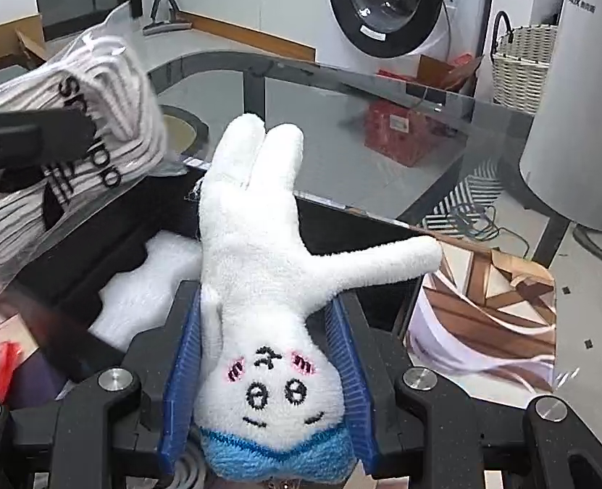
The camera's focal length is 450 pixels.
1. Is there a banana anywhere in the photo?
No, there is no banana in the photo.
2. Depth reading at the white plush toy at <267, 266>?
11.6 centimeters.
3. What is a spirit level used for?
A spirit level is used to check whether a surface is perfectly horizontal or vertical.
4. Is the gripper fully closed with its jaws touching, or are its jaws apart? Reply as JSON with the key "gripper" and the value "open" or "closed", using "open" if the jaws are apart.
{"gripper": "open"}
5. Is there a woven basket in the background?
Yes, there is a woven basket in the background.
6. hey which is further back, the point at <48, 227> or the point at <289, 436>
The point at <48, 227>.
7. How much farther from the viewer is the point at <148, 49> than the black box at <101, 259>?
167.5 centimeters.
